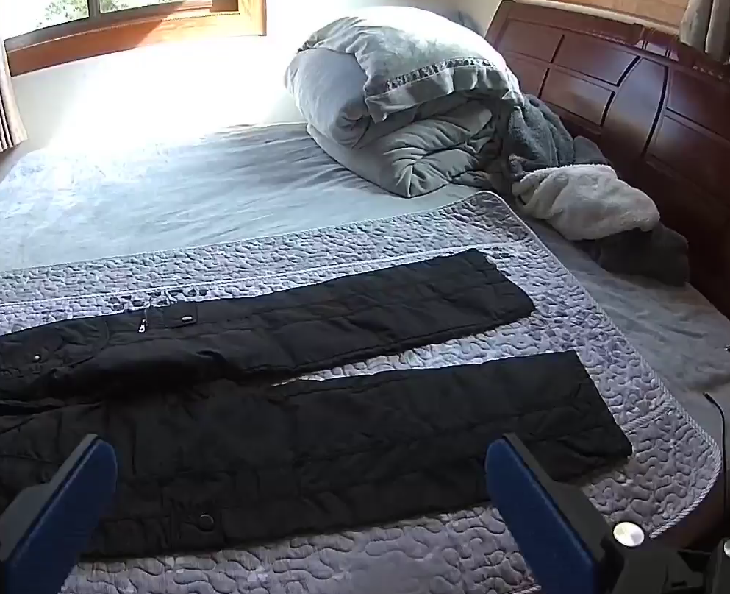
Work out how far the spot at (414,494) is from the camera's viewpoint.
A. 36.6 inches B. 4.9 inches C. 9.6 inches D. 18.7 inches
D
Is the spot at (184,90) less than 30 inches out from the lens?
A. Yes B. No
B
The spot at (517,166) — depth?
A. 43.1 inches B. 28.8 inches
A
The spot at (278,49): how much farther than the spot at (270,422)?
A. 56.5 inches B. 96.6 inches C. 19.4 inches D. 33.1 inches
A
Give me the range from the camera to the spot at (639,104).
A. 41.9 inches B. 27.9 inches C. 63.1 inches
A
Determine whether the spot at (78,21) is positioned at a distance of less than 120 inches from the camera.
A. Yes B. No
A
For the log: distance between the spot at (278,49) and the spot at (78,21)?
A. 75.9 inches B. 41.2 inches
B
